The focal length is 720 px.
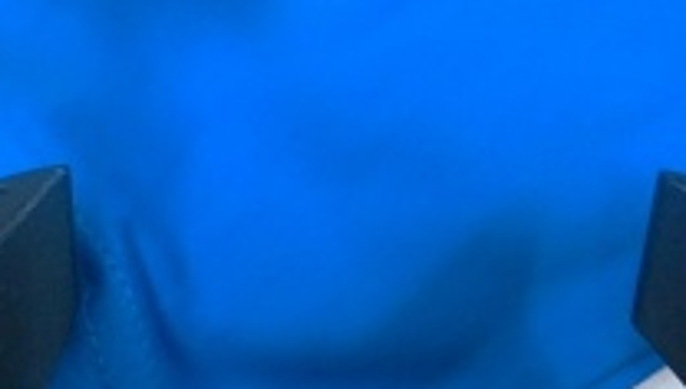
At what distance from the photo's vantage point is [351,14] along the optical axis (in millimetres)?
164

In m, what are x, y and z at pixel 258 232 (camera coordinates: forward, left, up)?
(0.124, 0.015, -0.006)

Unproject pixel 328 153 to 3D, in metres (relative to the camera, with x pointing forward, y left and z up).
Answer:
(0.138, 0.003, 0.008)

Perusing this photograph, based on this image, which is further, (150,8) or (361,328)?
(150,8)

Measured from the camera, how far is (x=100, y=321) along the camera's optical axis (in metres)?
0.108

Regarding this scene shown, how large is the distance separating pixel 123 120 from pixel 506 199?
0.077m

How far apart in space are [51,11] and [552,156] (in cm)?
11.7

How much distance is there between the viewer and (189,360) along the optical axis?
0.105m

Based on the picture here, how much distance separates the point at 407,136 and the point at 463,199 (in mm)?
19

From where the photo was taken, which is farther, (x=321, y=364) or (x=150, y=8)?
(x=150, y=8)

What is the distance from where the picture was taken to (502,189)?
132mm

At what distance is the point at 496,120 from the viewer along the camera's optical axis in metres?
0.145

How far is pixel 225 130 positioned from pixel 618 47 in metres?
0.088

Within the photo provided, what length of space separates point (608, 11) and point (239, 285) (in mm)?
108

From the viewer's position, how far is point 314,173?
13.4cm

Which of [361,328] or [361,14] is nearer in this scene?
[361,328]

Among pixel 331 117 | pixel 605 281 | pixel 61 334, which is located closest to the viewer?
pixel 61 334

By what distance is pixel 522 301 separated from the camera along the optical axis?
0.378 ft

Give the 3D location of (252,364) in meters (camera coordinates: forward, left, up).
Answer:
(0.105, 0.013, -0.024)

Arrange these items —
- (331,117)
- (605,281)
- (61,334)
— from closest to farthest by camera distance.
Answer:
(61,334) → (605,281) → (331,117)

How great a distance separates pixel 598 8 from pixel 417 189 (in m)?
0.071

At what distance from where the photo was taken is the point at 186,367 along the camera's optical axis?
0.343 feet

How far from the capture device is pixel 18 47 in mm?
157
